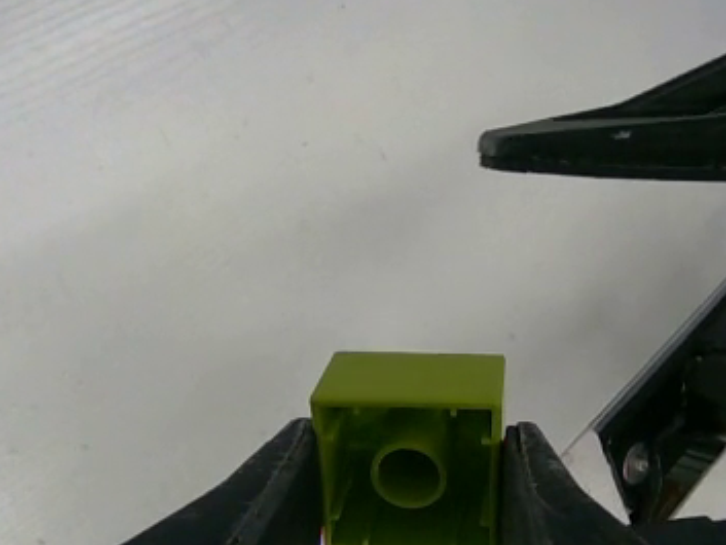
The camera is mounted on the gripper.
(1) camera to point (474,11) longer than camera to point (46,356)? (Y/N)
Solution: Y
(2) Tell me the distance from the viewpoint to point (204,354). I need it in metres.
Solution: around 0.340 meters
(3) In terms of distance from the camera, does point (696,282) exceed point (114,354)? (Y/N)
Solution: Y
(4) Camera distance of point (171,385) in metres?
Solution: around 0.332 meters
